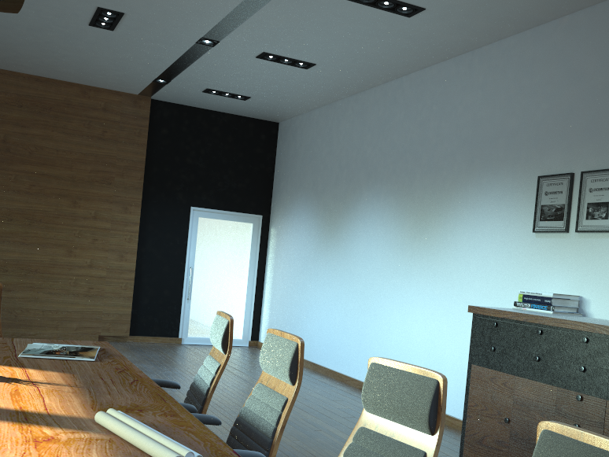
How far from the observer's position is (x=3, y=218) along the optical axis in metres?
9.75

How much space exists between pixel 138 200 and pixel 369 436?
28.2 feet

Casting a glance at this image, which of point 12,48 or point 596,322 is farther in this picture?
point 12,48

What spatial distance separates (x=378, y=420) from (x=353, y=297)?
6.23 m

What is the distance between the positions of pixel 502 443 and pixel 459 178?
2.90 metres

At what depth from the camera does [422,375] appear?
2.31m

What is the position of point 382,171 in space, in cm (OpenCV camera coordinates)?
(94, -68, 839)

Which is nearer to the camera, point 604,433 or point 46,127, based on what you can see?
point 604,433

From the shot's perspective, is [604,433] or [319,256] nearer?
[604,433]

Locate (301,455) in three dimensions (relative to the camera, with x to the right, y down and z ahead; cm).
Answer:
(-2, 170, 513)

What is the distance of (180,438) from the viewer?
7.73 feet

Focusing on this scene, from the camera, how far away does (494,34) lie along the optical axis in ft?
21.5

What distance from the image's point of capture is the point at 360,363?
27.4 ft

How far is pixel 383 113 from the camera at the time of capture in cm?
853

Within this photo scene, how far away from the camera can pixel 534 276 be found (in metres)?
5.89

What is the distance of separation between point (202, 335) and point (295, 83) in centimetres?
436

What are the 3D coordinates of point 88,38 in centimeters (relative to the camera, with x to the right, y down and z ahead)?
(-241, -211, 796)

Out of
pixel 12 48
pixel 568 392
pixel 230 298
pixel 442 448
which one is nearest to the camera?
pixel 568 392

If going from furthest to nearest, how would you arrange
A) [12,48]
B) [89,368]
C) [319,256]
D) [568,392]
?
1. [319,256]
2. [12,48]
3. [568,392]
4. [89,368]

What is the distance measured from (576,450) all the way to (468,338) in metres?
5.19

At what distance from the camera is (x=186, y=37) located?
755 centimetres

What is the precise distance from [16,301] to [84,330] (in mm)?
1028

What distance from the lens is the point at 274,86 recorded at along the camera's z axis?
929cm
